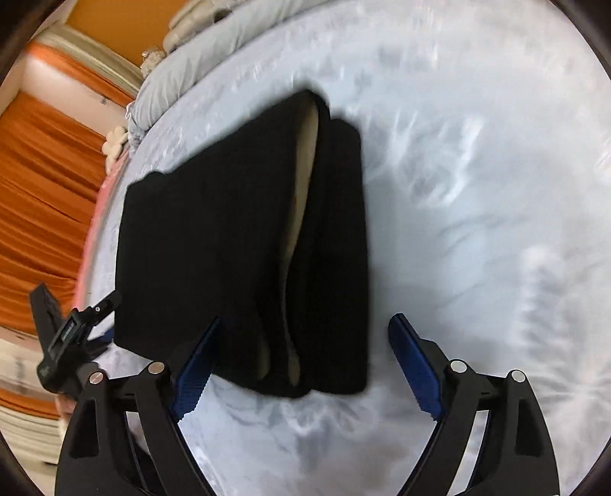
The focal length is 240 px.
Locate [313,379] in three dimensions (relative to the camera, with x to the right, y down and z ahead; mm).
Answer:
(4, 70, 123)

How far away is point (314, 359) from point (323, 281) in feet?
0.148

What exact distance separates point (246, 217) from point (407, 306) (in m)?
0.110

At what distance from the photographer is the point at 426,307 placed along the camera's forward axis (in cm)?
10.6

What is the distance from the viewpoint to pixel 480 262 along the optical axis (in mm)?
97

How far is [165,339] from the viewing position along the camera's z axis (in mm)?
182

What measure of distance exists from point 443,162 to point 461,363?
11.5 cm

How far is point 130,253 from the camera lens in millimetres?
227

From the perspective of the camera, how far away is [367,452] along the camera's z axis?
93 millimetres

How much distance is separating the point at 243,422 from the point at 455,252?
17.8 cm

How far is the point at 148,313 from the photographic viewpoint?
19.9 cm

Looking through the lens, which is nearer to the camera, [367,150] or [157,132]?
[367,150]

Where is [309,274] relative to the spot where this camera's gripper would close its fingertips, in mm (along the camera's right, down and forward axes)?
(0, -27, 8)

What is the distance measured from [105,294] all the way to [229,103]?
1.768ft

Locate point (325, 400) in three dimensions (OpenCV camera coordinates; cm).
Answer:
(1.0, 8.2, 11.7)

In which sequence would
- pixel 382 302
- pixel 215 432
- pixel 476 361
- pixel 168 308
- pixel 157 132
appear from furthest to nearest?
pixel 157 132, pixel 168 308, pixel 215 432, pixel 382 302, pixel 476 361

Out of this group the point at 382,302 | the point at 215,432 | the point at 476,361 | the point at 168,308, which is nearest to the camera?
the point at 476,361

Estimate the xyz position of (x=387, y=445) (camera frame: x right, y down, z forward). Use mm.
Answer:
(42, 100, 90)

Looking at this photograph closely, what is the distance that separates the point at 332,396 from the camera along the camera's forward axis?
11.6 cm

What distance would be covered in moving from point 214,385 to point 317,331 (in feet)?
0.355

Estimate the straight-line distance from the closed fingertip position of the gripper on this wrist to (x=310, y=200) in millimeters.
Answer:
71

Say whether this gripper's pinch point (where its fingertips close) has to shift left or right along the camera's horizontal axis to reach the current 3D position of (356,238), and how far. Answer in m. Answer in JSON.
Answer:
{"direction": "right", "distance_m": 0.027}

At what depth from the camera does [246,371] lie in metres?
0.132

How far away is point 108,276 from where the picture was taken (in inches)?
18.13

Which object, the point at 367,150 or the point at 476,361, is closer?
the point at 476,361

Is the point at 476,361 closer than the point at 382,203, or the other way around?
the point at 476,361

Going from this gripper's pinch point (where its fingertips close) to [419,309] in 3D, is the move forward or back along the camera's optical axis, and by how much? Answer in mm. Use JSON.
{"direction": "back", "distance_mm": 21}
